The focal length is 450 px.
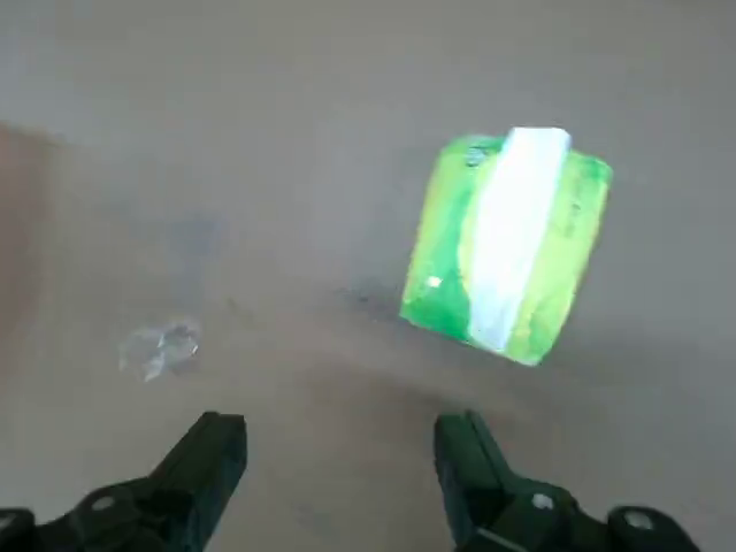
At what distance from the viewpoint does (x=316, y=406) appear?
1.198 feet

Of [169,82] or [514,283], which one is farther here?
[169,82]

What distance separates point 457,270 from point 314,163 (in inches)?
6.08

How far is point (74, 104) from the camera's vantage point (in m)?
0.40

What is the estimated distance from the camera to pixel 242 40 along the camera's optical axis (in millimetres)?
366

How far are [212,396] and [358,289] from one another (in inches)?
6.31

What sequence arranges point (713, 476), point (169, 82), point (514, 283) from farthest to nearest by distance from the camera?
point (169, 82), point (713, 476), point (514, 283)

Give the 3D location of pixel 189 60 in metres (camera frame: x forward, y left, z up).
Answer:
(0.376, 0.155, 0.188)

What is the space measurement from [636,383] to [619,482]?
0.244ft

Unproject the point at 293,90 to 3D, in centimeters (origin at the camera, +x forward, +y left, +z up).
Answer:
(35.9, 6.3, 15.4)

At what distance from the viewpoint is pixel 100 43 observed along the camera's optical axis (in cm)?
39.1

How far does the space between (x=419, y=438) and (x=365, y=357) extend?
77mm

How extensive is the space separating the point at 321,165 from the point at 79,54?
0.823 ft

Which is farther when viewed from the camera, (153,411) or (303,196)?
(153,411)

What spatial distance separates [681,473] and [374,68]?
375 millimetres

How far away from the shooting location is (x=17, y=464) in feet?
1.40

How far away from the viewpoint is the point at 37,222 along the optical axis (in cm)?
41.1

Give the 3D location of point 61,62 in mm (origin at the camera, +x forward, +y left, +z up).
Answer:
(400, 281, 198)

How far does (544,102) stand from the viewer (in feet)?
1.06

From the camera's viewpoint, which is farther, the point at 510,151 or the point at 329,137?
the point at 329,137

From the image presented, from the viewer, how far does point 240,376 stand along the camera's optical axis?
0.38 m

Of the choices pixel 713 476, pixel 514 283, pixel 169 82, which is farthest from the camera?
pixel 169 82

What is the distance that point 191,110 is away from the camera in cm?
37.7
